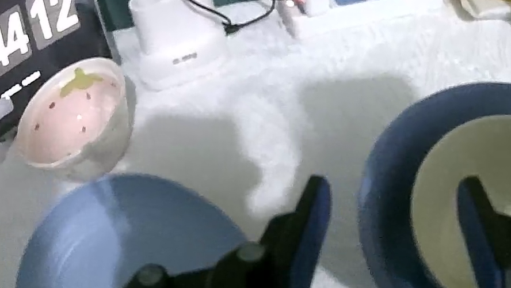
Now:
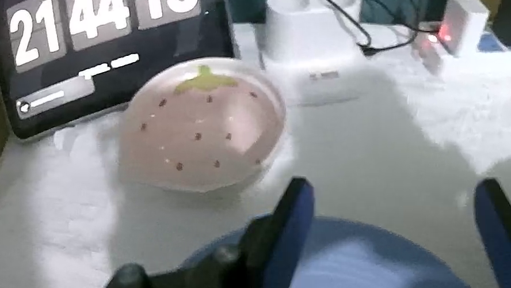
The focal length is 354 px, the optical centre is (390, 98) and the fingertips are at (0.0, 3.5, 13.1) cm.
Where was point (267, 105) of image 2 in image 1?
[120, 91]
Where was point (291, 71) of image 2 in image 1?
[157, 59]
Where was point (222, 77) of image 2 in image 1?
[92, 75]
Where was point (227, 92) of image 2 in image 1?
[99, 87]
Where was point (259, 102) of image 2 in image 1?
[117, 90]
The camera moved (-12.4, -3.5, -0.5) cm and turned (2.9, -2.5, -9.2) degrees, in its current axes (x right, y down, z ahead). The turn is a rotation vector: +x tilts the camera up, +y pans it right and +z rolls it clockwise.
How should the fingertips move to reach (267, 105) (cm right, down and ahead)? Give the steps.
Same point in image 1: (120, 91)
Lens distortion: too large to triangulate
Depth by eye ~ 25.2 cm
Right of the camera ~ -9.1 cm
Down from the camera ~ 0.5 cm
Offset = (right, down, depth) - fingertips = (-9.1, 0.5, 25.2) - (0.0, 3.5, 13.1) = (-9.1, -3.0, 12.1) cm
Between the fingers? no
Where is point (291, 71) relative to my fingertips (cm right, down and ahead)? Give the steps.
Same point in image 1: (157, 59)
Lens distortion: too large to triangulate
Depth by eye ~ 32.8 cm
Right of the camera ~ -9.4 cm
Down from the camera ~ -2.6 cm
Offset = (right, down, depth) - fingertips = (-9.4, -2.6, 32.8) - (0.0, 3.5, 13.1) = (-9.4, -6.1, 19.7) cm
Between the fingers? no
